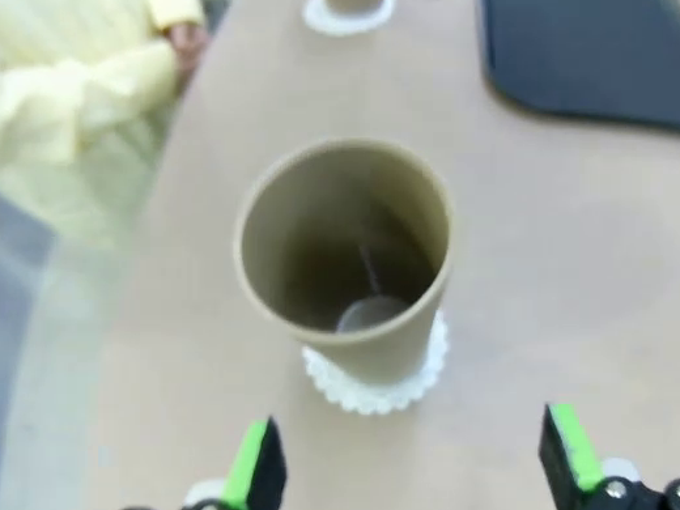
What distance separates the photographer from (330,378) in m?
0.313

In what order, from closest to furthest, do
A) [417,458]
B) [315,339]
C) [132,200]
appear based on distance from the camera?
[315,339], [417,458], [132,200]

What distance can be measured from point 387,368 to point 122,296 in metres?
0.248

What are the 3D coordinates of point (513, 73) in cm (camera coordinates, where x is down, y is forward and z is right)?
(-16.8, 39.6, 15.7)

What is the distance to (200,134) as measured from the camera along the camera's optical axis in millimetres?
422

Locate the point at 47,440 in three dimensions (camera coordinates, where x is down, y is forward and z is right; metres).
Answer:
(0.562, 1.206, -0.915)

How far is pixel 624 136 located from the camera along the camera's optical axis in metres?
0.355

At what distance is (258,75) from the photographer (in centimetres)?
44.2

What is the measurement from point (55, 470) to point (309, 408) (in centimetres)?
133.1

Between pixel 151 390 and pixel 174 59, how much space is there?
1.367ft

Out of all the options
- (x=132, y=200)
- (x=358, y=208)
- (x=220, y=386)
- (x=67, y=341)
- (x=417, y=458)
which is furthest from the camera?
(x=67, y=341)

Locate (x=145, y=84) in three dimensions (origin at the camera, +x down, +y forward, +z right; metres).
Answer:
(-0.208, 0.526, -0.239)

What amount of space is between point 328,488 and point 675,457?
0.788 feet

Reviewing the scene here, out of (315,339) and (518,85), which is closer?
(315,339)

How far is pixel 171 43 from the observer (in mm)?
562

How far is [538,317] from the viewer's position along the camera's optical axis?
1.008ft

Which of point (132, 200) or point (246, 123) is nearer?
point (246, 123)

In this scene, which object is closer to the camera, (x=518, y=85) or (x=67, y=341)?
(x=518, y=85)

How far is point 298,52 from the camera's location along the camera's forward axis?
0.447 m

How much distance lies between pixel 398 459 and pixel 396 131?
25.6 cm

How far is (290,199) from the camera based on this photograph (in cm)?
20.9

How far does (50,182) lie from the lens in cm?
54.6

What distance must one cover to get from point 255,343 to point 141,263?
0.127 m
